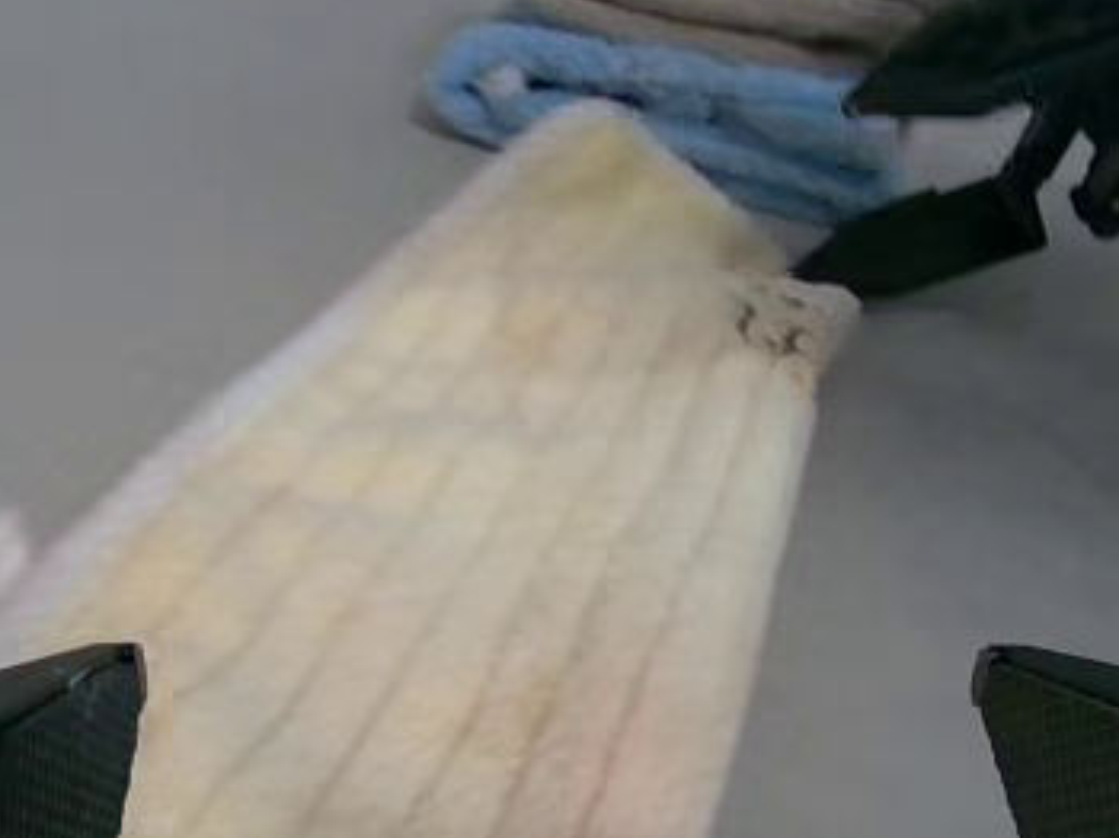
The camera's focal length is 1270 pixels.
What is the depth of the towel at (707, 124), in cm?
42.4
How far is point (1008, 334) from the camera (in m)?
0.37
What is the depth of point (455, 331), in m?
0.29
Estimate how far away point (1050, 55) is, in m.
0.30
